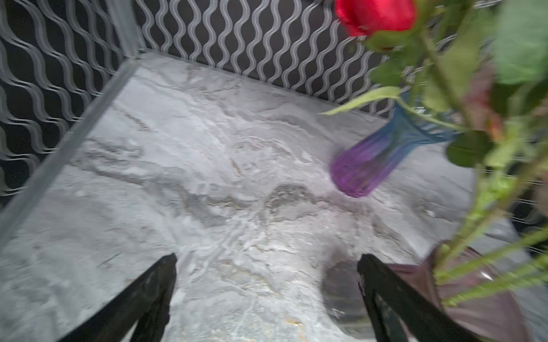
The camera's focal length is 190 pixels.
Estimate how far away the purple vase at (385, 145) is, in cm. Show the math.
Physical span ≈ 22.1 cm
Edges: (333, 181), (424, 120)
Span in the image = √((424 - 333)² + (181 - 120)²) = 110 px
Distance from the camera = focal length · physical span / span in the image = 190 · 22.1 / 110 = 38.2 cm
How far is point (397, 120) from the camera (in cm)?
31.1
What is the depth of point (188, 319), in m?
0.277
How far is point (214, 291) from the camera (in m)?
0.301
